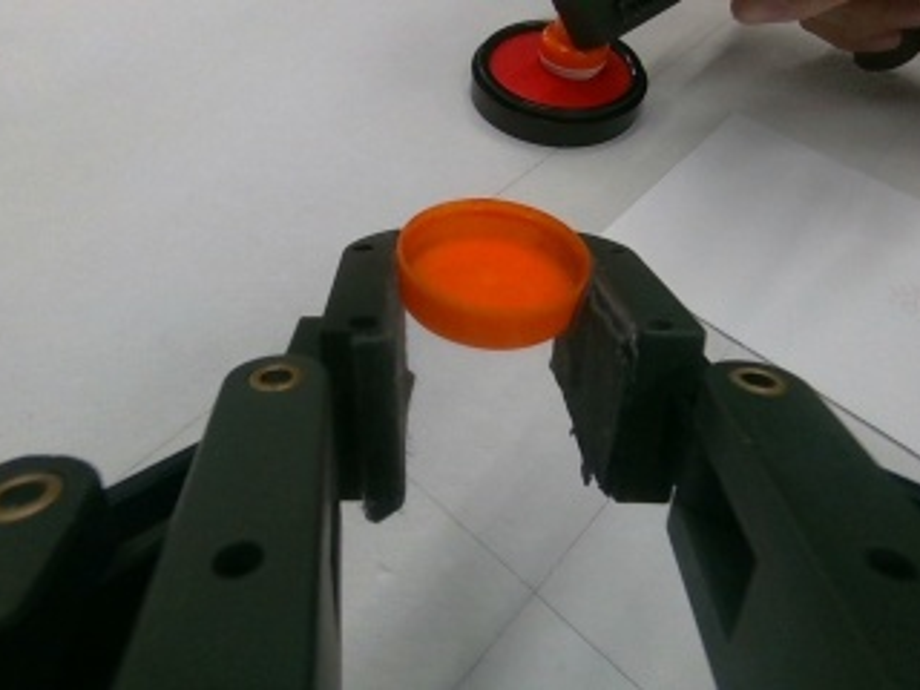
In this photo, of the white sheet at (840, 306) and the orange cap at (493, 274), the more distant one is the white sheet.
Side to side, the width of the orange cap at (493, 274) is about 0.031 metres.
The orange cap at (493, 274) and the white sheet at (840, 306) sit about 0.147 metres from each other.
